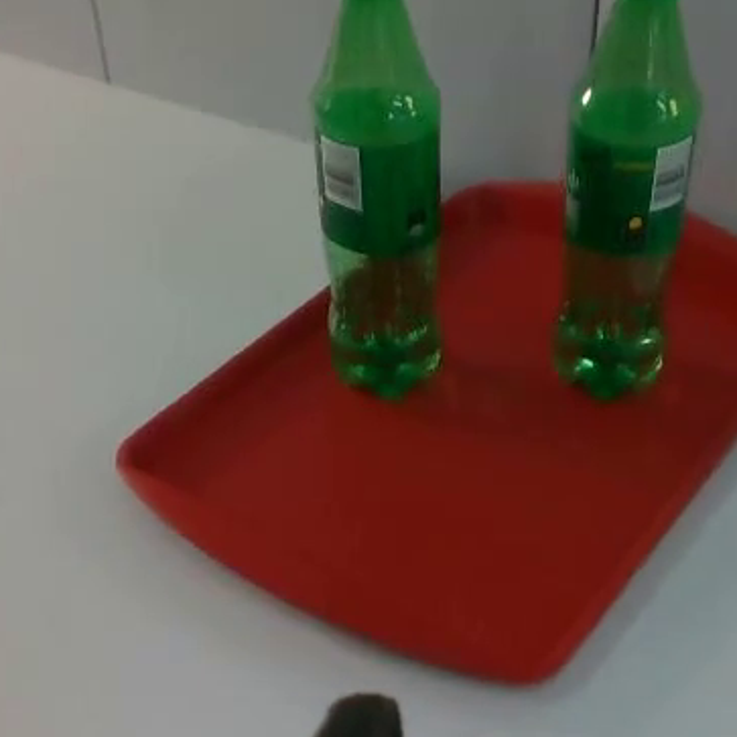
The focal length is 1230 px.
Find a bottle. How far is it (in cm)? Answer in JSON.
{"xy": [634, 118], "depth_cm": 57.3}
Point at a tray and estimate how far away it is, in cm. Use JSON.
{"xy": [463, 524], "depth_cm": 60.5}
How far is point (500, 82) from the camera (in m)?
0.788
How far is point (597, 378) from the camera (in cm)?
67.3
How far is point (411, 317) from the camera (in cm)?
65.0
